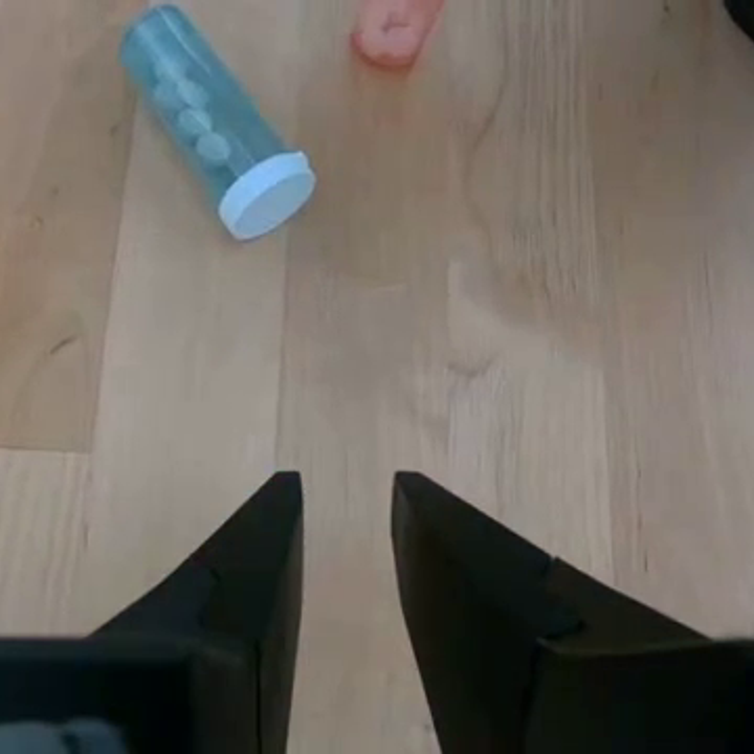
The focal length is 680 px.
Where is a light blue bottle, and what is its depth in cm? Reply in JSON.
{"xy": [256, 174], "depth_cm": 16.8}
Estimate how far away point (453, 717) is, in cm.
7.9
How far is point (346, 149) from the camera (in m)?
0.201
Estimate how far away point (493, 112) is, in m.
0.211
